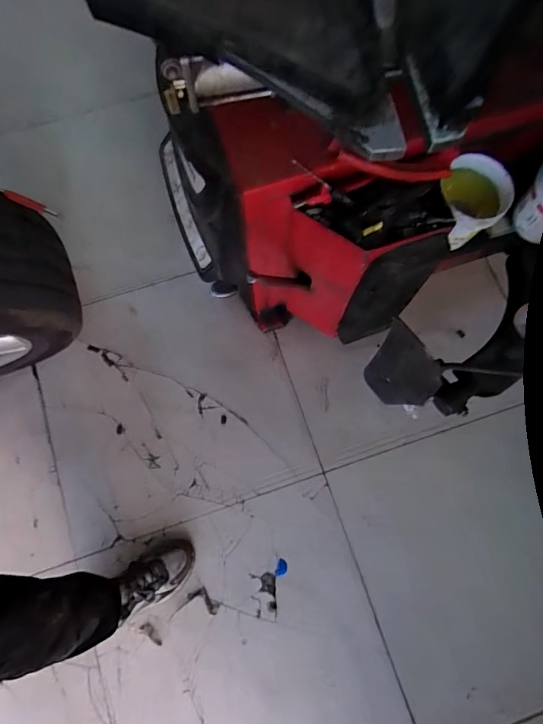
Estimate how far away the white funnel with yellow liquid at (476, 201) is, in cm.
79.9
